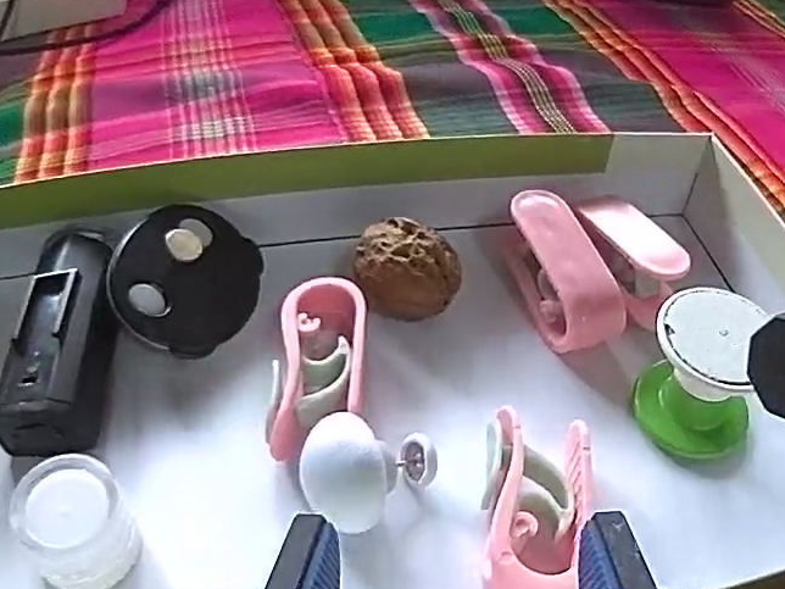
With the white knob as reference, answer right or left: where is the pink clip in the image?
=> Right.
To bring the walnut over to the white knob, does the robot need to move it down or up in the image?
=> Down.
Pretend the robot grabs the pink clip and brings it to the walnut. Does the gripper carry it left or right in the frame?
=> Left.
Is the walnut too wide for fingers limited to a 0.052 m opening? True or false?
=> False.
The pink clip won't move. To reach it, does the walnut go up or down in the image?
=> Down.
